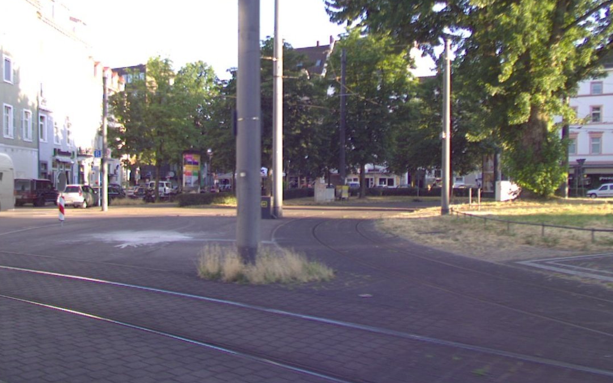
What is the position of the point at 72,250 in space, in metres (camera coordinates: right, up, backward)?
(-5.46, -1.33, -12.80)

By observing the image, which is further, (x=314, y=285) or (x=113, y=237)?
(x=113, y=237)

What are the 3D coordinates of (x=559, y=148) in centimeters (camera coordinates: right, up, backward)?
(1223, 203, -2848)

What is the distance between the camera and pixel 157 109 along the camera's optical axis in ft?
142

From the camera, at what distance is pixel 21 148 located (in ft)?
152

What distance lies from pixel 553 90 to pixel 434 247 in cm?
1640

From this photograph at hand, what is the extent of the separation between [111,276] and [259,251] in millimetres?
4500

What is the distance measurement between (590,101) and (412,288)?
2909 inches

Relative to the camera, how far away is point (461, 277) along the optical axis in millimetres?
10317

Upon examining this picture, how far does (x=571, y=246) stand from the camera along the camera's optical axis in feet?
43.0

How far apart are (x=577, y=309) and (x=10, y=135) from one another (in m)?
46.7

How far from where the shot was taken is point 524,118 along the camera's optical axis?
2830 centimetres

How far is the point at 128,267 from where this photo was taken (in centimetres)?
1068

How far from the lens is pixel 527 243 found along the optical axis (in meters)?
13.6

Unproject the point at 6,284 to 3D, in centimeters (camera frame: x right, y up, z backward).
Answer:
(-489, -148, -888)

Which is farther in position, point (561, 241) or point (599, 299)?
point (561, 241)

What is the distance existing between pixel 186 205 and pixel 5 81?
20.8 meters

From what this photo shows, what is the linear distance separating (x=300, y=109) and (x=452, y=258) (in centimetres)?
2623

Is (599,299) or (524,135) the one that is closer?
(599,299)

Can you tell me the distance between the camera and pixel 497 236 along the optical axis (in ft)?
50.1

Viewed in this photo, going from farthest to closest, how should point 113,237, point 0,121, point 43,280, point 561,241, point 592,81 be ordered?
point 0,121 > point 592,81 > point 113,237 > point 561,241 > point 43,280

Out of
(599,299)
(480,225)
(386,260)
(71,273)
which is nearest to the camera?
(599,299)

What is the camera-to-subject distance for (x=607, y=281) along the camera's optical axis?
9158 mm
